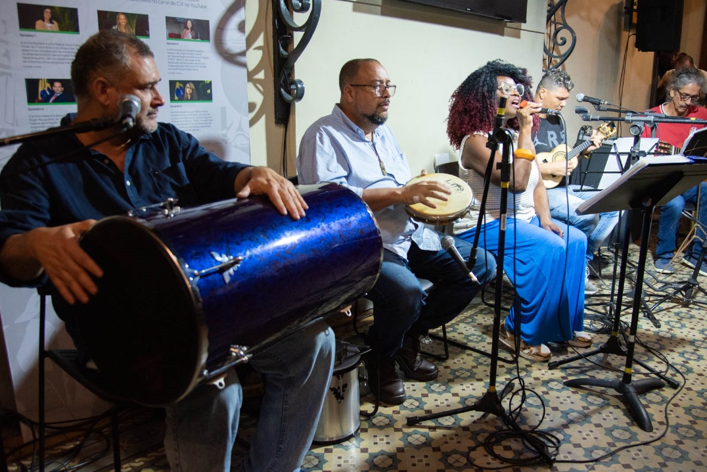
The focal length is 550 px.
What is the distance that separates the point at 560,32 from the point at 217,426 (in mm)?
4646

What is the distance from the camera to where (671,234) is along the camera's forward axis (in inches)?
165

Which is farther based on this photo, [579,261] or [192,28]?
[579,261]

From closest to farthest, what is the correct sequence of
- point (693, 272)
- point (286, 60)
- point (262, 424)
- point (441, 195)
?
point (262, 424) → point (441, 195) → point (286, 60) → point (693, 272)

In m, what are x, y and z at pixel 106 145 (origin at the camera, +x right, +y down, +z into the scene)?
(-0.72, -0.27, 1.65)

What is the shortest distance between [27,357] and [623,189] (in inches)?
90.6

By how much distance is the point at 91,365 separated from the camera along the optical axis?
1.54 meters

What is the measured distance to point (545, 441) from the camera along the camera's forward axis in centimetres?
213

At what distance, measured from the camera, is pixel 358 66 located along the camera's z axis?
247cm

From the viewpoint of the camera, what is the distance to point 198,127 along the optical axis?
235 centimetres

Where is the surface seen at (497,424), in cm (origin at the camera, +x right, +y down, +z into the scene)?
(59, 77, 224)

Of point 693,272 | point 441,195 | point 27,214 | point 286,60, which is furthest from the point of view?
point 693,272

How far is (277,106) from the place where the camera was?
2713 mm

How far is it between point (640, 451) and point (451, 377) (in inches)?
33.4

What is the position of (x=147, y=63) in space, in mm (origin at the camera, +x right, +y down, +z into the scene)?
(-594, -498, 1614)

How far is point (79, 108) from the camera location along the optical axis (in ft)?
5.36

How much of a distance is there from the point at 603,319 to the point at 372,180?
1.77m

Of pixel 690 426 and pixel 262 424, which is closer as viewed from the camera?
pixel 262 424

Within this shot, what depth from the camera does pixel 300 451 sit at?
177cm

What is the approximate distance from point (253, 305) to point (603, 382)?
1862 millimetres

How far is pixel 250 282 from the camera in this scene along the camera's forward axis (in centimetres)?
131

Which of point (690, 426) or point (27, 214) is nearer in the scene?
point (27, 214)

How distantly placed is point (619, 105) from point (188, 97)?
5.05 meters
